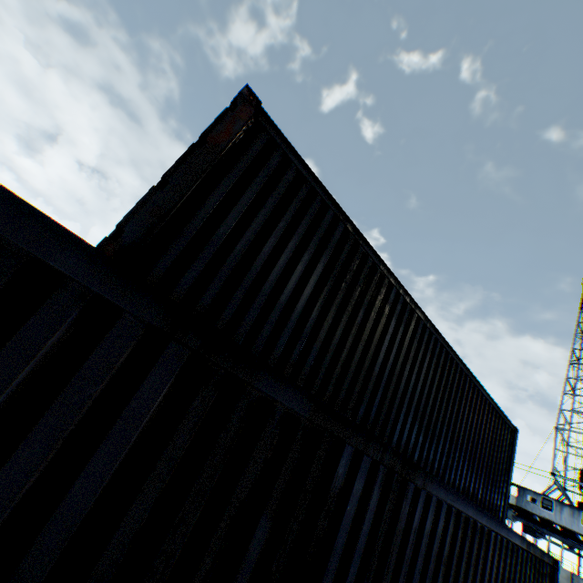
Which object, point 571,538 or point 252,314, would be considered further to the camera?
point 571,538

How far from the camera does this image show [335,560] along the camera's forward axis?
7.89 feet

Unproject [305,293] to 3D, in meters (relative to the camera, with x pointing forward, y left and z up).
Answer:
(4.23, -0.20, -0.03)

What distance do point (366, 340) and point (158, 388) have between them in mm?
4018

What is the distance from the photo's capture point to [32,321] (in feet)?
4.33

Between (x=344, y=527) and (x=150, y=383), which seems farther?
(x=344, y=527)

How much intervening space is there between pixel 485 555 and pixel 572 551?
42.9m

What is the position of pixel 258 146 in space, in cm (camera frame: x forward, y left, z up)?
(384, 44, 191)

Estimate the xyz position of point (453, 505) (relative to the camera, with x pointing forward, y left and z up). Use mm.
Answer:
(3664, -2032, -2685)

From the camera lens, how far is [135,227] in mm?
2846

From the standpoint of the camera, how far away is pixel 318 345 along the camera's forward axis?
4340mm

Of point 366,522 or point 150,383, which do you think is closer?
point 150,383

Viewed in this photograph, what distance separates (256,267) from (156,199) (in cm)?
136

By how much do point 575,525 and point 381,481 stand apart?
116 feet

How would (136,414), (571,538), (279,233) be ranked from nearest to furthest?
(136,414) → (279,233) → (571,538)

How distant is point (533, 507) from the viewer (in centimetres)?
2606

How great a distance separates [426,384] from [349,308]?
2.94 meters

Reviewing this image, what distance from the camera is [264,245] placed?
383 cm

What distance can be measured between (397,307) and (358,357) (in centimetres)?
146

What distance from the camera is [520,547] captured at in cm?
515

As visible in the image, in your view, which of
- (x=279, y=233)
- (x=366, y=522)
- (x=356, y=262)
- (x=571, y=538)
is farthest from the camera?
(x=571, y=538)

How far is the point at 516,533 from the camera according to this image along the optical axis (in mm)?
5031

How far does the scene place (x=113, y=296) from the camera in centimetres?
151
